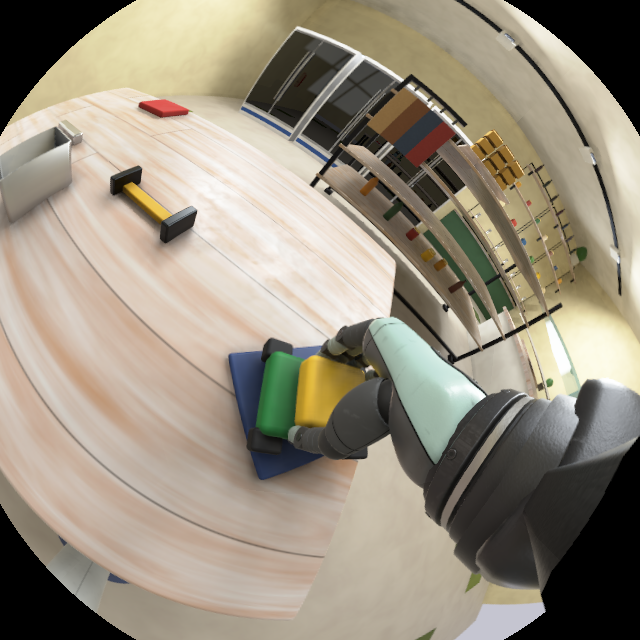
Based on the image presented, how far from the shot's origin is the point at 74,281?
0.133 m

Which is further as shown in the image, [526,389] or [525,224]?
[525,224]

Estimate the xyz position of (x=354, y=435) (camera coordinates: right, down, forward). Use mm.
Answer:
(16, 54, 94)

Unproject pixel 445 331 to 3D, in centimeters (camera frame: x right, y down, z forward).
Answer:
(178.5, 16.4, 281.9)

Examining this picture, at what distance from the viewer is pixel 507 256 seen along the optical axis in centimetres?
430.2

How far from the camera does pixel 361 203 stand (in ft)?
5.654

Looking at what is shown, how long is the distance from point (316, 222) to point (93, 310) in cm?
42.8

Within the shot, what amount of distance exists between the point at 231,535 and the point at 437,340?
9.318ft

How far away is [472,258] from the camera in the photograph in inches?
187.36

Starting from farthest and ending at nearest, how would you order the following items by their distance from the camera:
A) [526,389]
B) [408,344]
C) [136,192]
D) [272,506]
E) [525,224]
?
[525,224]
[526,389]
[136,192]
[272,506]
[408,344]

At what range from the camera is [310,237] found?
40.7cm

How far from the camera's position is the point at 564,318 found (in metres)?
3.238

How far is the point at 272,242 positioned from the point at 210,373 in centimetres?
22.9

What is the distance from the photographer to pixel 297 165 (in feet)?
8.488

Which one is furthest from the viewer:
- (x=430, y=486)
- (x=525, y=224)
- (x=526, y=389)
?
(x=525, y=224)

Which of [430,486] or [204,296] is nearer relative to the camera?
[430,486]

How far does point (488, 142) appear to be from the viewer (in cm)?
135.1

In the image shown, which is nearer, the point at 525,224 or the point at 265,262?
the point at 265,262

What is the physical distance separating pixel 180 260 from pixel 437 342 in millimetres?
2799

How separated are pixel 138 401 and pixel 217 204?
31.0cm

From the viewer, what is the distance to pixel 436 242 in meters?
4.909

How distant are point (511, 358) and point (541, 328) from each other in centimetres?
344.8

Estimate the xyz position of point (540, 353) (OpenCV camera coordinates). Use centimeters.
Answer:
(554.2, 84.2, 357.9)
